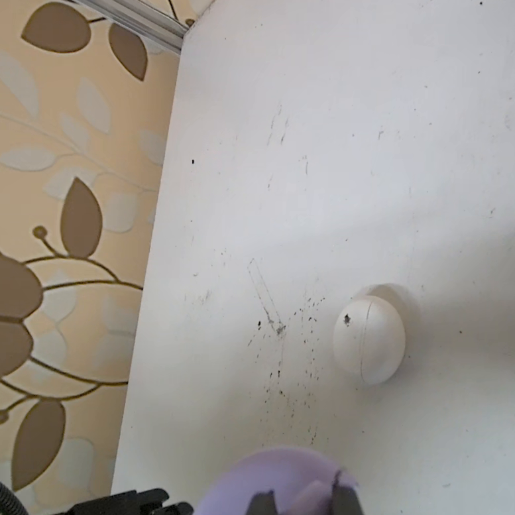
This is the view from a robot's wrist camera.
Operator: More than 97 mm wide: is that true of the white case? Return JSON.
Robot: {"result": false}
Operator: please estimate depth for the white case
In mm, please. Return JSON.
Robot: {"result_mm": 257}
